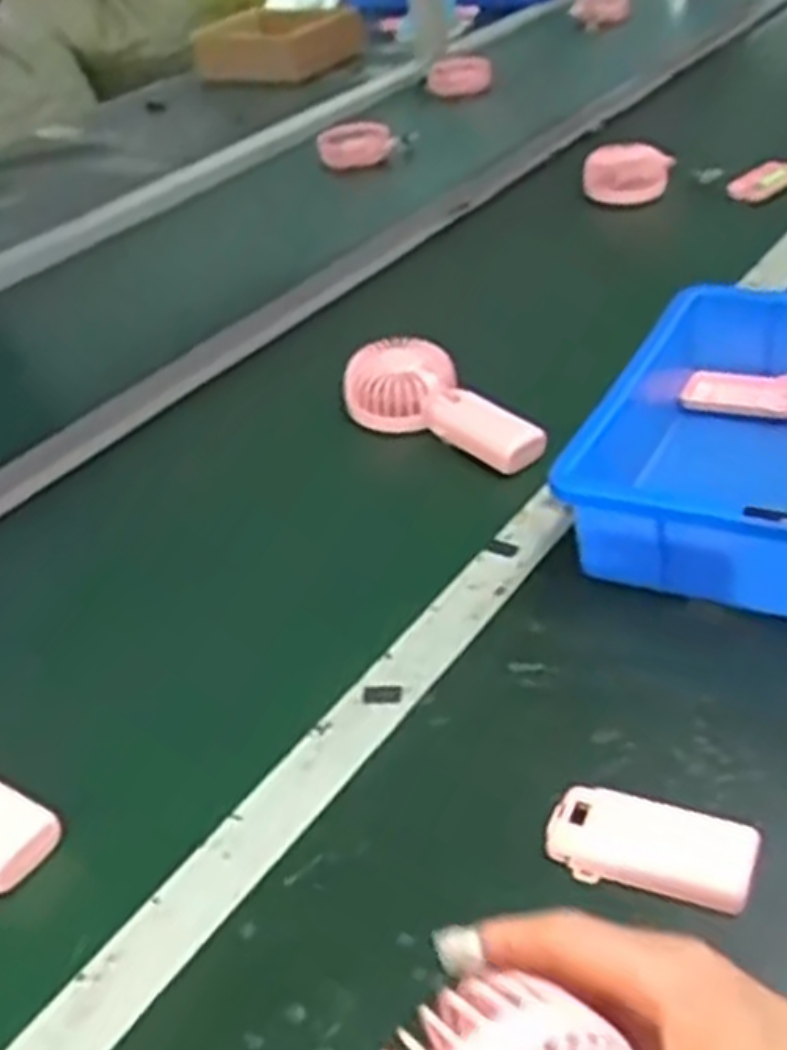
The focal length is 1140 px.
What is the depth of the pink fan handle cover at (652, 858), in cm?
53.6
